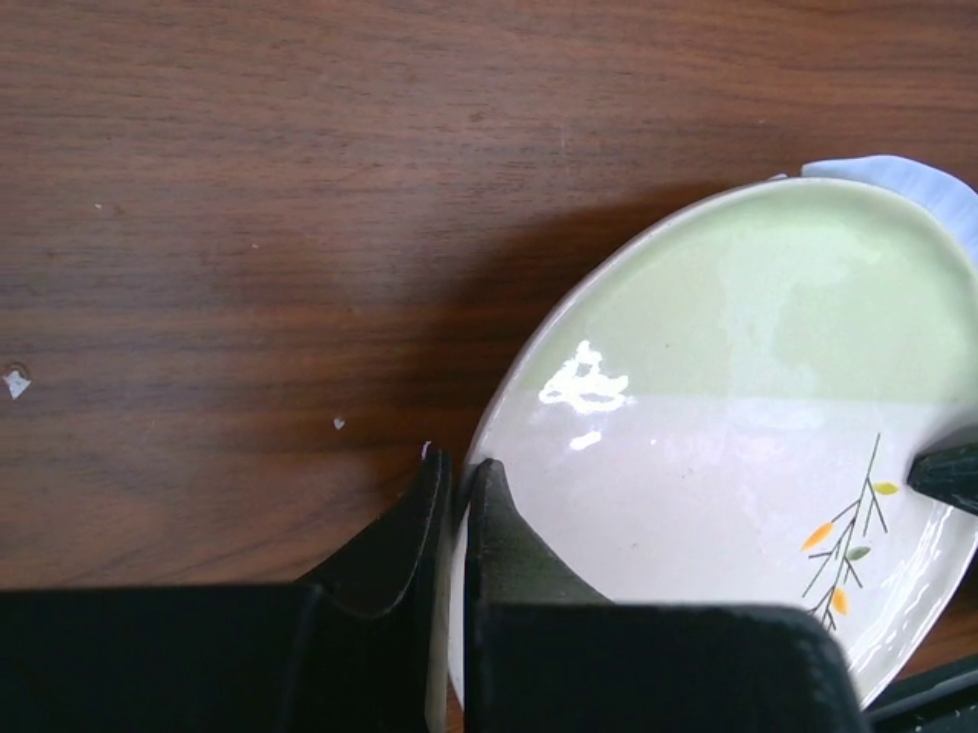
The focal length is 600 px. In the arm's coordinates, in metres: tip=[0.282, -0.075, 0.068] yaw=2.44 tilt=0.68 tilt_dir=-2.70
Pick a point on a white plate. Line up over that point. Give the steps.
White plate: pixel (711, 423)
Spot straight below the gripper: (418, 406)
Error right in the picture ≈ 0.076 m
Error up in the picture ≈ 0.003 m
Picture right, in the arm's axes = (cos(yaw), sin(yaw)) = (cos(2.44), sin(2.44)) = (-0.764, 0.645)
Picture up, in the arm's axes = (-sin(yaw), cos(yaw)) = (-0.645, -0.764)
Move = error right · picture right + error up · picture up = 0.076 · (-0.764, 0.645) + 0.003 · (-0.645, -0.764) = (-0.060, 0.047) m
New position = tip + move = (0.282, -0.075) + (-0.060, 0.047) = (0.222, -0.028) m
Length of the move = √((-0.060)² + 0.047²) = 0.076 m
Lined up already (within 0.02 m)? 0.076 ≥ 0.02, so no
